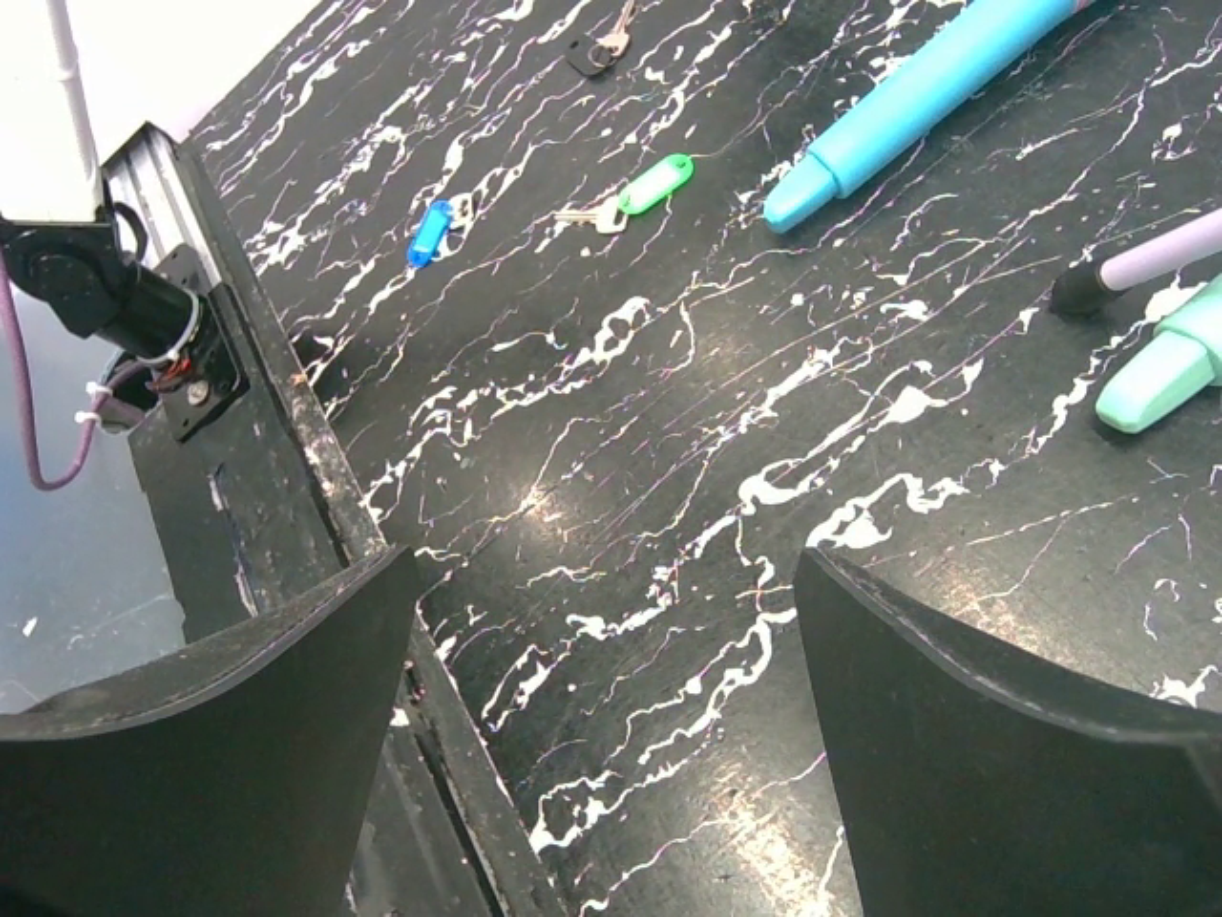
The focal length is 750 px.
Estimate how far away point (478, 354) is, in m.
0.45
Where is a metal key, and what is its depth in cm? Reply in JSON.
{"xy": [608, 220], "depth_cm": 44.5}
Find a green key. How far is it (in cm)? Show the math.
Position in the image: (655, 186)
Opposite edges: (621, 209), (690, 160)
Size in pixels = √((690 − 621)² + (209 − 160)²) = 85 px
Physical size ≈ 4.9 cm
Depth = focal length × physical size ÷ size in pixels = 750 × 4.9 ÷ 85 = 43.2 cm
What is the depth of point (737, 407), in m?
0.37
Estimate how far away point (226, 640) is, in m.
0.10
